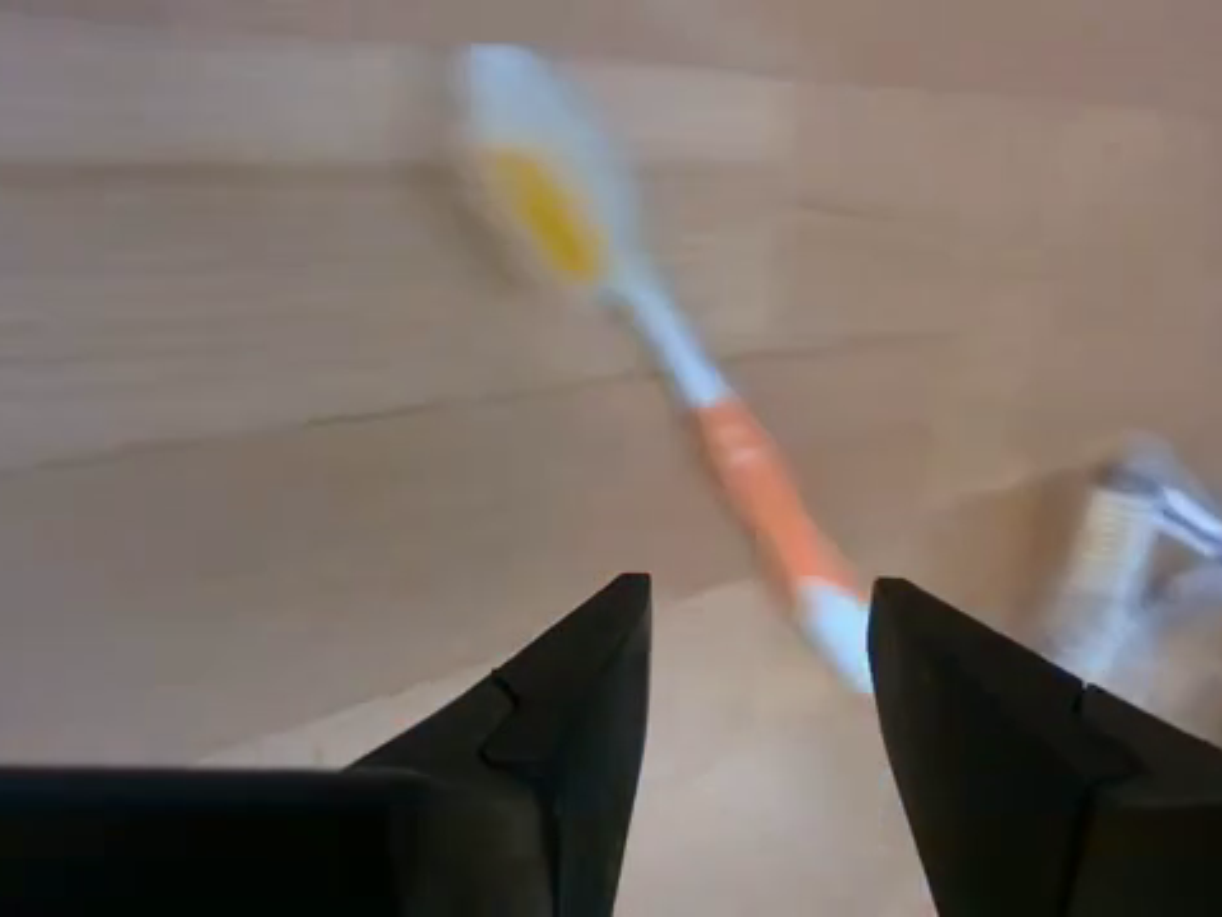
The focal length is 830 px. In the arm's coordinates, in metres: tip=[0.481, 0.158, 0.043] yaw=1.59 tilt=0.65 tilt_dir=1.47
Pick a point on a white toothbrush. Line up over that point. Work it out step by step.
White toothbrush: pixel (553, 179)
Going straight down, the gripper lands at: (584, 495)
Offset right in the picture ≈ -0.003 m
Offset up in the picture ≈ 0.052 m
Picture right, in the arm's axes = (cos(yaw), sin(yaw)) = (cos(1.59), sin(1.59)) = (-0.019, 1.000)
Picture up, in the arm's axes = (-sin(yaw), cos(yaw)) = (-1.000, -0.019)
Move = offset right × picture right + offset up × picture up = -0.003 × (-0.019, 1.000) + 0.052 × (-1.000, -0.019) = (-0.052, -0.004) m
Target = tip + move = (0.481, 0.158) + (-0.052, -0.004) = (0.429, 0.154) m
Length of the move = √((-0.052)² + (-0.004)²) = 0.052 m
Lined up to begin with (within 0.02 m)? 0.052 ≥ 0.02, so no
